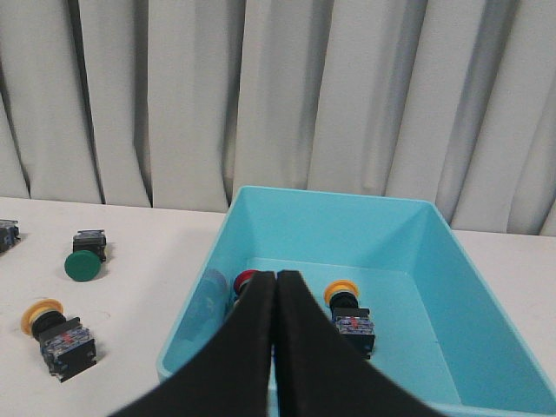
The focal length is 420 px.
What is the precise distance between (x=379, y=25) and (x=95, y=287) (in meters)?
0.47

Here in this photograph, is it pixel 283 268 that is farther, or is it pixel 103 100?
pixel 103 100

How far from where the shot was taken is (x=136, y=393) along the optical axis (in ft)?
1.20

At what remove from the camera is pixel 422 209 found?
0.52 metres

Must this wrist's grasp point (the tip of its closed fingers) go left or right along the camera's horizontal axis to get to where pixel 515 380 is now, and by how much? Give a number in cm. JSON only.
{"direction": "right", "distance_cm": 16.0}

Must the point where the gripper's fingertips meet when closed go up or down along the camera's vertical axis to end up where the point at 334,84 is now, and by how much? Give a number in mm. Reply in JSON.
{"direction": "up", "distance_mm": 188}

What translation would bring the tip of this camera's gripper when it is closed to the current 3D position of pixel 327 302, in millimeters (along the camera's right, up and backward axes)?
(50, -80, -345)

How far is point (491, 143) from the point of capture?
1.982 feet

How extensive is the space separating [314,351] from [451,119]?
578 mm

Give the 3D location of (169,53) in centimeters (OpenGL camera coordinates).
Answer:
(-14.9, 19.5, -57.2)

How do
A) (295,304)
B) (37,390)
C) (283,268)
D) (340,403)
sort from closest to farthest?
1. (340,403)
2. (295,304)
3. (37,390)
4. (283,268)

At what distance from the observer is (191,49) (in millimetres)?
565

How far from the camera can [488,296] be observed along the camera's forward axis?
1.158ft

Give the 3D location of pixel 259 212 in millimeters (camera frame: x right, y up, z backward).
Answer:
(-28, -16, -540)

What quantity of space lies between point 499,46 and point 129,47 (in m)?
0.50

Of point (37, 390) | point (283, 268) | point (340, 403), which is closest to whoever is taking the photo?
point (340, 403)

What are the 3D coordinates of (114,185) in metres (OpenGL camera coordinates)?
(-0.267, 0.022, -0.684)

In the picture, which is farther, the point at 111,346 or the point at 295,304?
the point at 111,346

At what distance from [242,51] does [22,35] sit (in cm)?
30.0

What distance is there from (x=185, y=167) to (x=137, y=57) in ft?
0.55

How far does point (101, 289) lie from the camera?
49.3 centimetres

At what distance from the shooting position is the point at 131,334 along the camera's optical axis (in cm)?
43.0

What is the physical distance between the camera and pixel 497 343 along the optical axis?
0.33m

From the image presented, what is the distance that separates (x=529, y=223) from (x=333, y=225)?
14.07 inches

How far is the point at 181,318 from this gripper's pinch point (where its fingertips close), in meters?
0.20

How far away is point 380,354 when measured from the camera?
0.42 m

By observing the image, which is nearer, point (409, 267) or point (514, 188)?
point (409, 267)
